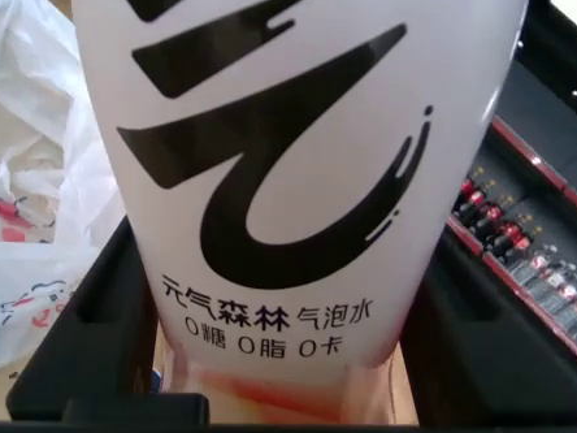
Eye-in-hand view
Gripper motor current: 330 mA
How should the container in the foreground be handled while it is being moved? It should be held firmly but gently and moved smoothly, without shaking or squeezing it.
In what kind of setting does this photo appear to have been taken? A shop with drink shelves
Roughly how far is pixel <244, 252> from the white label seen at <281, 172> in the actual scene? Use metres. Leave out the unit. 0.015
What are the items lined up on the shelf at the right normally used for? They are normally used to hold beverages for drinking.
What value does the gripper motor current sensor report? 330 mA
